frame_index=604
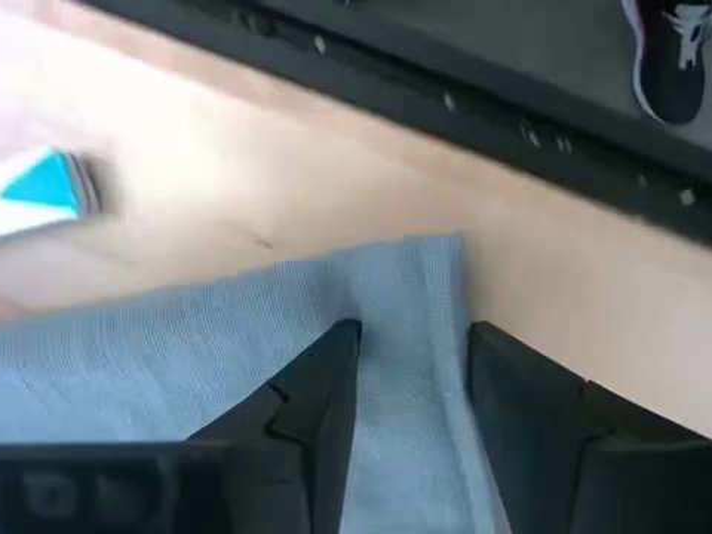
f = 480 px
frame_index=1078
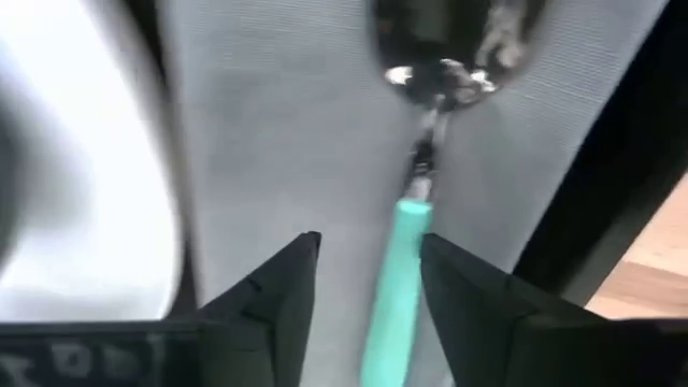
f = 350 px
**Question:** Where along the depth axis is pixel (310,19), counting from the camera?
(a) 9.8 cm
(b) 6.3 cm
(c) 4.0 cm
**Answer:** (a) 9.8 cm

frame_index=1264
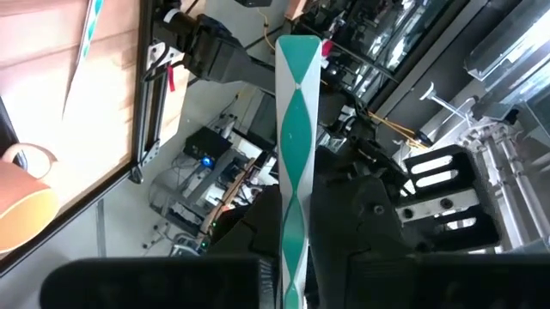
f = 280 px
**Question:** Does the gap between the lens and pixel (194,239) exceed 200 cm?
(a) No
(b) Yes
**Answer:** (b) Yes

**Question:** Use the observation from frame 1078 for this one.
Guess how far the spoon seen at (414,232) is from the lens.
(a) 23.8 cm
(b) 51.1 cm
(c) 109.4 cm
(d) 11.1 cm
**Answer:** (d) 11.1 cm

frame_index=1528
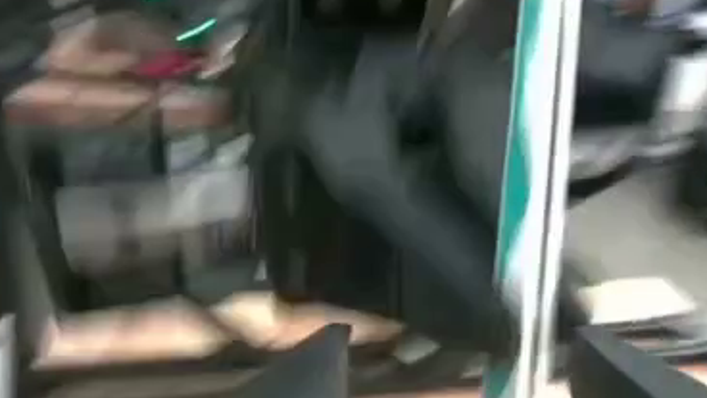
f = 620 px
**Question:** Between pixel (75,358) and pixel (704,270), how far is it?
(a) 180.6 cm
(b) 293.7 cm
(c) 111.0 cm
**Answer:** (b) 293.7 cm

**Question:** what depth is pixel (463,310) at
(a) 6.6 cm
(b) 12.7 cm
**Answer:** (b) 12.7 cm

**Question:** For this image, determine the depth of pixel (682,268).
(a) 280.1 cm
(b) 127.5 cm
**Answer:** (a) 280.1 cm

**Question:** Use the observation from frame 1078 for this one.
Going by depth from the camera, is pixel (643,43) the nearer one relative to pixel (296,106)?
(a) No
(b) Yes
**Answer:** (b) Yes

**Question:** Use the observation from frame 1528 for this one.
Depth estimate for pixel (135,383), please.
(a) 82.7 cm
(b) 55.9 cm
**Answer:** (b) 55.9 cm

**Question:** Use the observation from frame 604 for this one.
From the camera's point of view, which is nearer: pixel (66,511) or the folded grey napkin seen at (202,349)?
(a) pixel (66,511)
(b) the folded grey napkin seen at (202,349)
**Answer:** (a) pixel (66,511)

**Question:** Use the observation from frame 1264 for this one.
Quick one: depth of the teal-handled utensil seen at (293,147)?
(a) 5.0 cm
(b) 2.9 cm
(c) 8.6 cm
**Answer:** (c) 8.6 cm

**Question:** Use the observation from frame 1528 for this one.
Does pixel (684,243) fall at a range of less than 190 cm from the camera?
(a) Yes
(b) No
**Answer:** (b) No

